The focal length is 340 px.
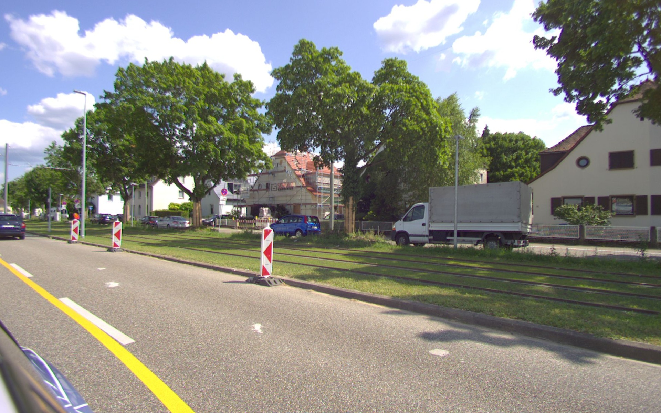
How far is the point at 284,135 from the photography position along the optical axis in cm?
2034

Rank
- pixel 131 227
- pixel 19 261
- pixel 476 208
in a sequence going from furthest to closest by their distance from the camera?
pixel 131 227
pixel 476 208
pixel 19 261

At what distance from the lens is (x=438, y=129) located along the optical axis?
50.4 feet

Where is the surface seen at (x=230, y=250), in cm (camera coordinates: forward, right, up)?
(1481, -411, -190)

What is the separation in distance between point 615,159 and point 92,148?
4628 centimetres

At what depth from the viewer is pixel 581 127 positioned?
26.5m

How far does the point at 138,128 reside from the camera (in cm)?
3091

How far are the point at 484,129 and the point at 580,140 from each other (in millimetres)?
21327

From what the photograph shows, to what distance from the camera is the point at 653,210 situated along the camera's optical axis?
20775 mm

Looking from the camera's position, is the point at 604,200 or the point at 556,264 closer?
the point at 556,264

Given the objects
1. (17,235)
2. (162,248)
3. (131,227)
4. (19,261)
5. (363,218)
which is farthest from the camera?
(131,227)

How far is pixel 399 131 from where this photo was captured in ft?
51.7

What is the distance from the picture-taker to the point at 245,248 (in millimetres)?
15663

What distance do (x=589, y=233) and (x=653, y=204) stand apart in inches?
263

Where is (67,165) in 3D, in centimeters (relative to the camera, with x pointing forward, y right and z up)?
(4811, -3613, 551)

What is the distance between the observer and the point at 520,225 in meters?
13.1

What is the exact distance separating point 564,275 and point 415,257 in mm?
4723

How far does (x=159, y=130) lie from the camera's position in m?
33.4

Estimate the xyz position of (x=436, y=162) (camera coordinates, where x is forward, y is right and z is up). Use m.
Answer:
(15.93, 5.17, 1.94)

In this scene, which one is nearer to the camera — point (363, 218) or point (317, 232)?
point (317, 232)

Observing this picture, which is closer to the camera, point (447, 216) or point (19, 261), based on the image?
point (19, 261)

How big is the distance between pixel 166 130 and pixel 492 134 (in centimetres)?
3723

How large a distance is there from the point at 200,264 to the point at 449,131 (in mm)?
12953
